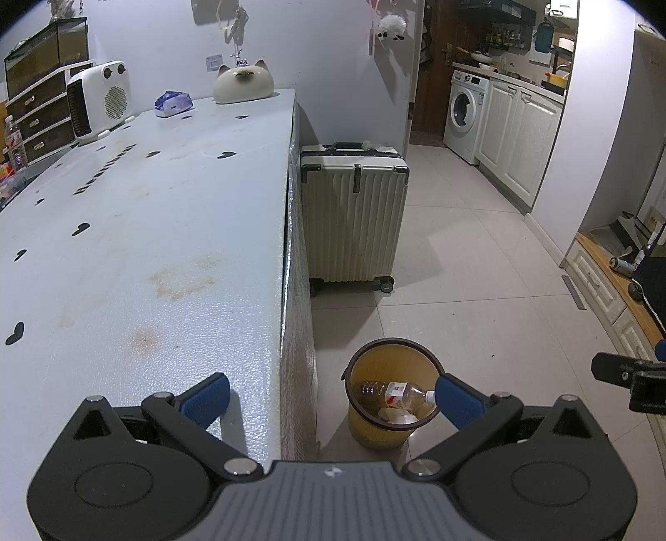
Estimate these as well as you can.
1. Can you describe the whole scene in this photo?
A black gripper with blue pads reaches into a home with a pale tiled floor. On the left is a long white-covered table holding a small white appliance and a pack of tissues, with a ribbed suitcase standing at its far end. A bin holding a plastic bottle sits on the floor, and a kitchen area with white cabinets is visible in the background.
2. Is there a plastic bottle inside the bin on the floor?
Yes, a plastic bottle is lying in the bin.
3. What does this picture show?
It shows a gripper's view of a room with a white-covered table, a bin on the tiled floor, a suitcase and a kitchen area beyond.
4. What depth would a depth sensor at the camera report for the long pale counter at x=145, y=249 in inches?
9.4 inches
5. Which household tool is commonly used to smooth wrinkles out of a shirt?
An iron
